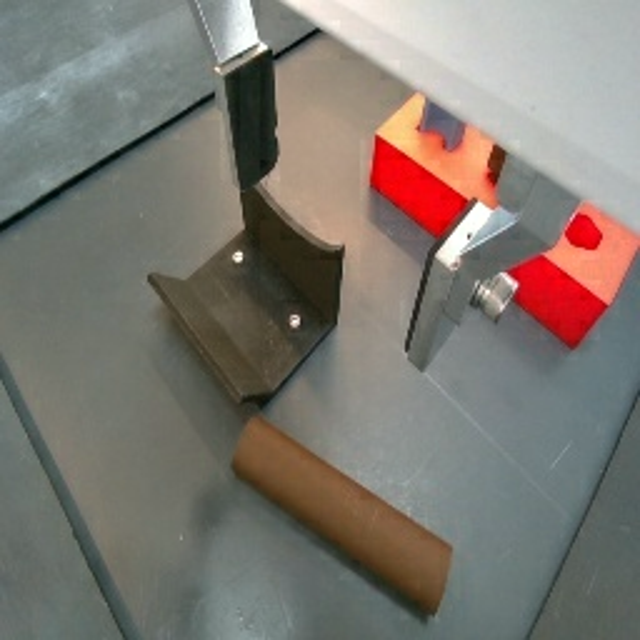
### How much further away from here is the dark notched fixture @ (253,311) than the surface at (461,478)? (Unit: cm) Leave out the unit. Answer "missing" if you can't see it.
5.4

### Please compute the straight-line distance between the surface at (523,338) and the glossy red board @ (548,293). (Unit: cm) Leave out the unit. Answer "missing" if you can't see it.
3.5

